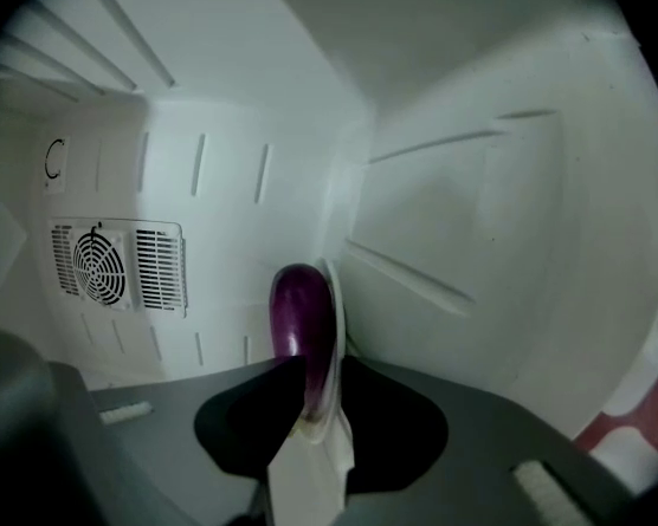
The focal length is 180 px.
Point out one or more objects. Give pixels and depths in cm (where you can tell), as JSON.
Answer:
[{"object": "purple eggplant", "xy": [302, 318], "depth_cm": 11.8}, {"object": "white plate", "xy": [324, 430]}, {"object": "fan vent", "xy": [115, 265]}]

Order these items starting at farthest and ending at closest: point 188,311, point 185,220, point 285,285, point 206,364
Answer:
point 206,364 > point 188,311 > point 185,220 > point 285,285

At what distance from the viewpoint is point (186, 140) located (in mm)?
125

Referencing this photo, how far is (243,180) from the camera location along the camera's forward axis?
157mm

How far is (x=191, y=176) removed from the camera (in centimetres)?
13.8

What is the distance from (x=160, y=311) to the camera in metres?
0.161

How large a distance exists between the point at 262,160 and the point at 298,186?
45 millimetres

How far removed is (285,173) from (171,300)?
0.194 metres

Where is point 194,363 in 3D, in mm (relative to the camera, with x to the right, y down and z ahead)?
(-189, 140, 193)

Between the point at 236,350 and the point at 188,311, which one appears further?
the point at 236,350

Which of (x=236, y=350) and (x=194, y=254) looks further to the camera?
(x=236, y=350)

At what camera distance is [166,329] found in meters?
0.168

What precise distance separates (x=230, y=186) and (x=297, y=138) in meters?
0.081

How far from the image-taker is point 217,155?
14.1 cm

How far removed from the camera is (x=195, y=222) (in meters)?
0.153

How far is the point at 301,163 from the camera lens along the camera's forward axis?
0.169 metres

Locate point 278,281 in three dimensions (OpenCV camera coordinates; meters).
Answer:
(-0.037, 0.014, 0.128)

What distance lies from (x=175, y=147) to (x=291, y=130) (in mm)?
115
